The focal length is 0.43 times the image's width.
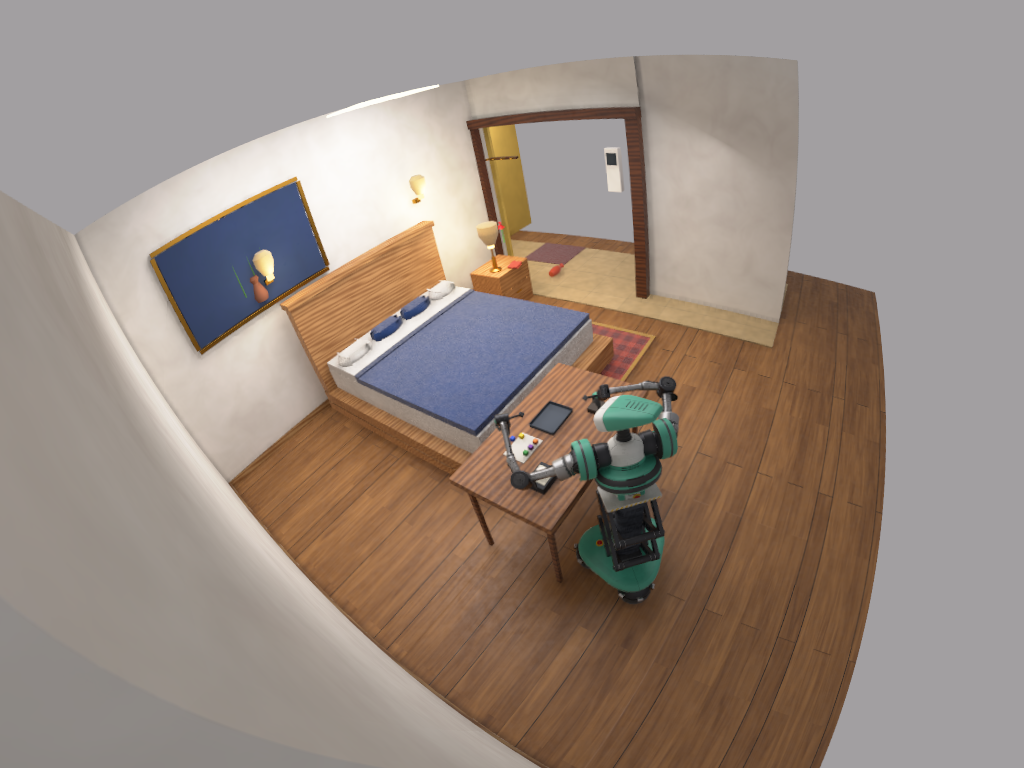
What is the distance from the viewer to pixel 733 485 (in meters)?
2.95

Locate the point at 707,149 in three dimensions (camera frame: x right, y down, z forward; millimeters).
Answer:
(1955, -2344, 3707)

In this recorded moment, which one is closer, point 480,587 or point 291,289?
point 480,587

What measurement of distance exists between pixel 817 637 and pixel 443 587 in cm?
245.9

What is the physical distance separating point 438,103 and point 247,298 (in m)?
3.18

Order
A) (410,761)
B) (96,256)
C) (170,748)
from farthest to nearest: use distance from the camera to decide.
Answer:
(96,256), (410,761), (170,748)

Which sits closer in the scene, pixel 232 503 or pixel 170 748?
pixel 170 748

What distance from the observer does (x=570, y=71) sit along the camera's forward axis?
154.90 inches

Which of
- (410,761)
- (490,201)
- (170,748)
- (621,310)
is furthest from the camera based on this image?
(490,201)

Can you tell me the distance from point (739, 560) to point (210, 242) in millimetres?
4724

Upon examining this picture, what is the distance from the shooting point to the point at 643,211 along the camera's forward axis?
4457 millimetres

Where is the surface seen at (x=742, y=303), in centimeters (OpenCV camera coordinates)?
(261.2, -91.2, 450.3)

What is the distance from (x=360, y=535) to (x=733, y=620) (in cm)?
272.7

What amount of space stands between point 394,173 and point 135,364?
3472 millimetres

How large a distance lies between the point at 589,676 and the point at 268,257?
3979 millimetres

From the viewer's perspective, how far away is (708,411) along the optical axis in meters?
3.58

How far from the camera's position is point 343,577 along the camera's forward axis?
114.14 inches

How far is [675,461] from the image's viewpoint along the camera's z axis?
127.65 inches

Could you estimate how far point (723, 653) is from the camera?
204.4 centimetres

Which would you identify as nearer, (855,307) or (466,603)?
(466,603)

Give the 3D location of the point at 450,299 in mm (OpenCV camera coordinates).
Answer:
(-656, -902, 4643)

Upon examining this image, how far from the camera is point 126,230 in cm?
241.4

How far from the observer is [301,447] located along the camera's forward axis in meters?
4.12
